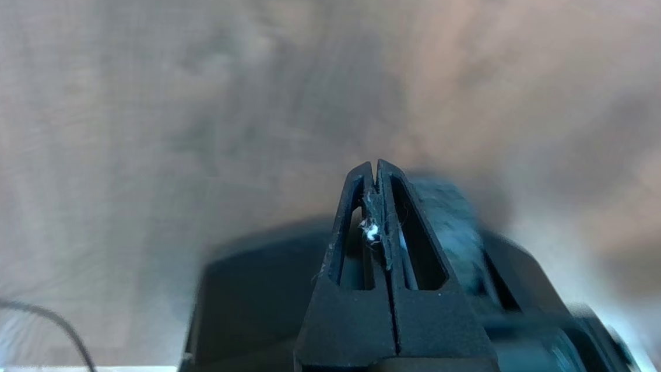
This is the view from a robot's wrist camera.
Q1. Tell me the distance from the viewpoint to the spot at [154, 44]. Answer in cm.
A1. about 27.7 cm

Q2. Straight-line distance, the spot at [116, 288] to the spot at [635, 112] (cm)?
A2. about 72.4 cm

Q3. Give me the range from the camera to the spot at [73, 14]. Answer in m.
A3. about 0.255 m

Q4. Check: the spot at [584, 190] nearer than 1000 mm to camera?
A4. yes

